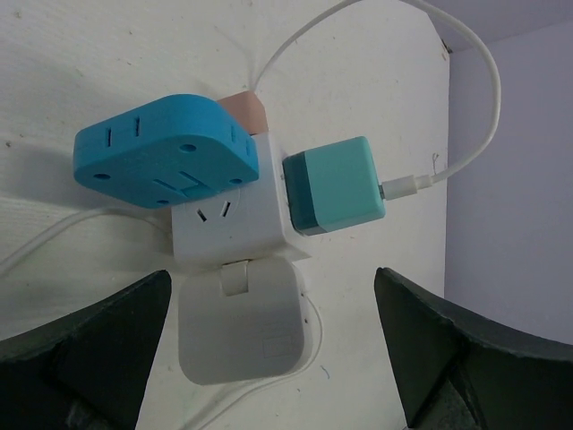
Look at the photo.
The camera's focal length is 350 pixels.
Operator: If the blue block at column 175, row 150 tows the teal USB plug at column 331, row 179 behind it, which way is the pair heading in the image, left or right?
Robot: left
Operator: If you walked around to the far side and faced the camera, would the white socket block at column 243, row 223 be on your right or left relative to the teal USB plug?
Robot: right
